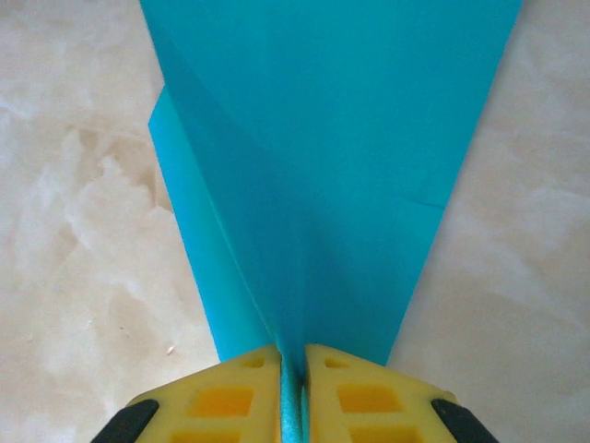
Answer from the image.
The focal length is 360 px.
Tell me the distance between point 337,413 and the beige marbled worktop at 74,230. About 4.4 inches.
Using depth, how far is point 140,112 from point 159,37? About 1.1 inches.
checking depth order, point 574,169 or the beige marbled worktop at 74,230 nearer the camera? Point 574,169.
which one is more distant point 140,112 or point 337,413 Point 140,112.
I'd like the distance from the camera to point 307,237. About 3.9 inches.
What distance separates point 159,37 from the camera? About 5.1 inches.
Could you work out the distance between point 307,237 and point 240,132? About 1.6 inches.
Out of point 240,132 and point 43,178, which is closer in? Point 240,132.
